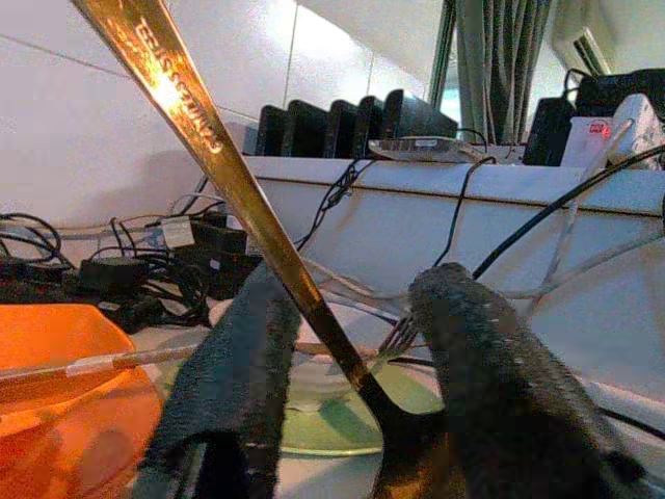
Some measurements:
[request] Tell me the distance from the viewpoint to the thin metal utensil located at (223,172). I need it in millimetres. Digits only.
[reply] 75
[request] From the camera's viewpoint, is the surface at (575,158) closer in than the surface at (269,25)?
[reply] yes
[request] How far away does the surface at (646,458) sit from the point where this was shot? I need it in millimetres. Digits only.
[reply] 332
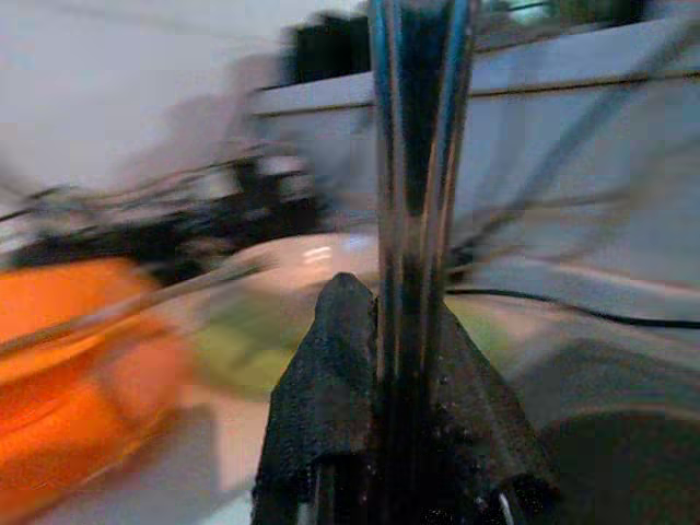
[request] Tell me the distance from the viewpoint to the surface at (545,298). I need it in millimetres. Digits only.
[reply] 400
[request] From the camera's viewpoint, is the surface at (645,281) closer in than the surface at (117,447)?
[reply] no
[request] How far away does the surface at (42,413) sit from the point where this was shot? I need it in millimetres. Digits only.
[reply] 225
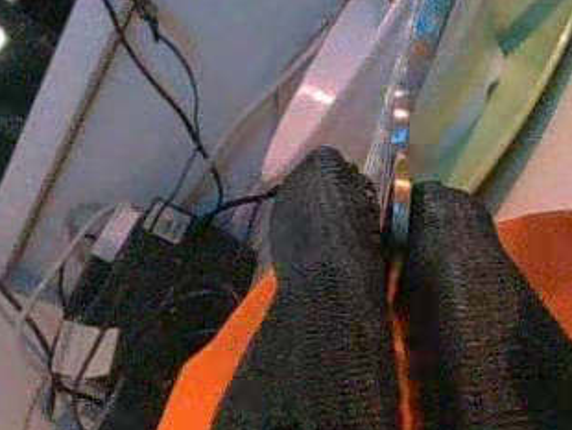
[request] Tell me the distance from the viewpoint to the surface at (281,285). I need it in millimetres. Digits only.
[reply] 78
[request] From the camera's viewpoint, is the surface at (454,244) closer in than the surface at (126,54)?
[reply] yes
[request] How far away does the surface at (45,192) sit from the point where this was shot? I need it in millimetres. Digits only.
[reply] 702
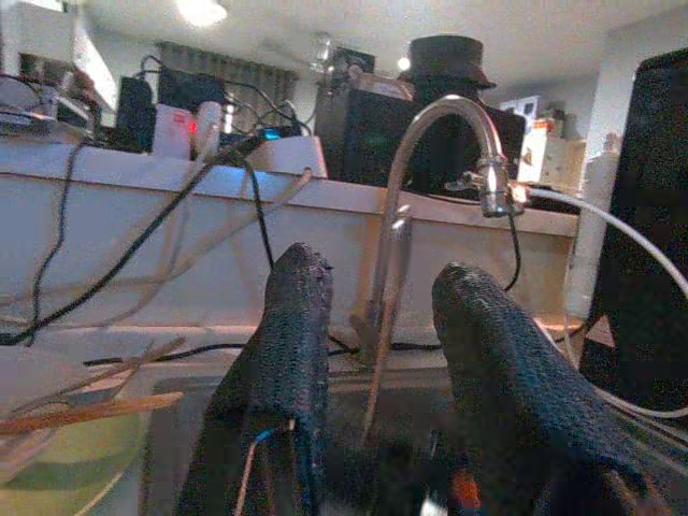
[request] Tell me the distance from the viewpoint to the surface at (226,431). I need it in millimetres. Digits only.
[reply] 60
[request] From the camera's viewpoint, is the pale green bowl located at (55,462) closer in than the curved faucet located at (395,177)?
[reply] yes
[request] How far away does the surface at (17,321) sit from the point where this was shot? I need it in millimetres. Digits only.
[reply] 433
